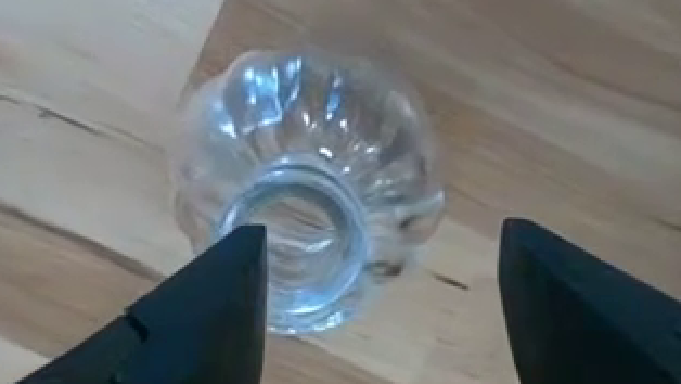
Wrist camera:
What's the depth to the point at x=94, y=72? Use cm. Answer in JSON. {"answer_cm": 20.0}
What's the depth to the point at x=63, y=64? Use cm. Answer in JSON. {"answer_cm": 19.9}
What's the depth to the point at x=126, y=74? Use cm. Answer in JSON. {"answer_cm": 20.0}
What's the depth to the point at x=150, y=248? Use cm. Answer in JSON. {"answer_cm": 21.6}
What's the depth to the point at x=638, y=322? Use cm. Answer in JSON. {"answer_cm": 7.5}
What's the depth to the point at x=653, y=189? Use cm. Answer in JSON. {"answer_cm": 20.6}
